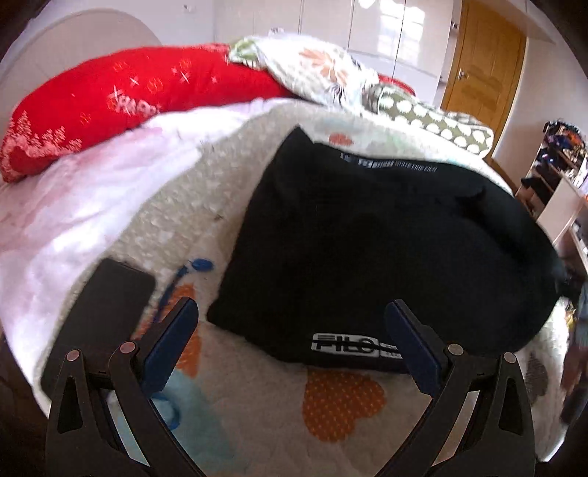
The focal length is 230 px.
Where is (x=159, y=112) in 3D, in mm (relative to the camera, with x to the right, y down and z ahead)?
(-335, -324, 437)

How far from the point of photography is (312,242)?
189mm

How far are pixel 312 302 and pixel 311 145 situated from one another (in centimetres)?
21.2

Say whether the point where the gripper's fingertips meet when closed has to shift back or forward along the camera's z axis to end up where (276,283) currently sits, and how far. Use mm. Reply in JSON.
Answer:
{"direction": "forward", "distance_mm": 40}

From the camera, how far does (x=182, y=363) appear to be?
132mm

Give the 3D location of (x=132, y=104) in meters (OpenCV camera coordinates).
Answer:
(-0.379, -0.324, 0.368)

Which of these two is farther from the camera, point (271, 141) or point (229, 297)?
point (271, 141)

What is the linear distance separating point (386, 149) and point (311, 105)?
0.28 meters

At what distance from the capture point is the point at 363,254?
17.8 cm

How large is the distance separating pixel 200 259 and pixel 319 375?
0.453 feet

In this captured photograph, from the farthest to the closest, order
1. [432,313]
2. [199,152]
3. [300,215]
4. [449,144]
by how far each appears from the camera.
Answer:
[449,144]
[199,152]
[300,215]
[432,313]

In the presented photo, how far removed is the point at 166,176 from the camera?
28.0 centimetres

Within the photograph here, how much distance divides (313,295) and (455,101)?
3.01 m

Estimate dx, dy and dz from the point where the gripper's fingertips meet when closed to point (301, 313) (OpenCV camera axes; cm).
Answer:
(0.7, 1.7, 2.3)

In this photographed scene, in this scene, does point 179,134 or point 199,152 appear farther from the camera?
point 179,134

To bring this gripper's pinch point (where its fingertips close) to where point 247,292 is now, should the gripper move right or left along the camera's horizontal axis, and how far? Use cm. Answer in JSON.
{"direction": "left", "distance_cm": 3.3}

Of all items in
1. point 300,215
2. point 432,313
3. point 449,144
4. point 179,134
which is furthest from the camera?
point 449,144

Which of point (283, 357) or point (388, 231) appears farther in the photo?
point (388, 231)

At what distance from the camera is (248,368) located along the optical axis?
0.452 feet

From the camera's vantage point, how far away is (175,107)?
17.71 inches

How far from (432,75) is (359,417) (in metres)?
2.30

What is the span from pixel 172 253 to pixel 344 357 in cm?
17.7

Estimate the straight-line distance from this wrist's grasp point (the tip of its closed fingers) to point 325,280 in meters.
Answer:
0.04

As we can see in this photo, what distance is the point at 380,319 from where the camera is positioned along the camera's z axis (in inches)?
5.73

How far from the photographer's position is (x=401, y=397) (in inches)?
4.86

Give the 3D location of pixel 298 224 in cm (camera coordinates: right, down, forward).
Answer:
(0.7, -1.4, 20.5)

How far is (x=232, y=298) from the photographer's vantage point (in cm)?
16.5
